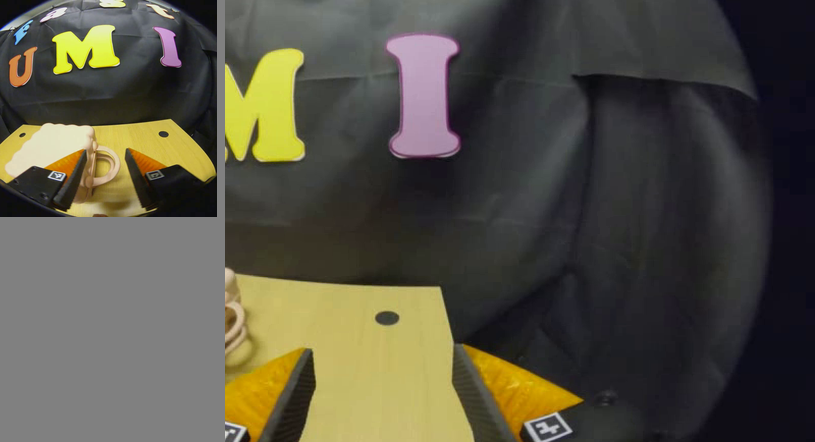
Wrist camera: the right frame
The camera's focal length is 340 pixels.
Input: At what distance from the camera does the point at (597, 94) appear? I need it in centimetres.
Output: Depth: 86.7 cm.
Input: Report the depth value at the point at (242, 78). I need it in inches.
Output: The depth is 21.3 in.
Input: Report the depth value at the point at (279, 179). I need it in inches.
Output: The depth is 24.8 in.
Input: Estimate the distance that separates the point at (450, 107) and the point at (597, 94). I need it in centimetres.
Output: 42.9 cm
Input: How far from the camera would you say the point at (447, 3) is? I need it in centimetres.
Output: 63.6 cm.
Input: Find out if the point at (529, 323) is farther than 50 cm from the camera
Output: Yes.
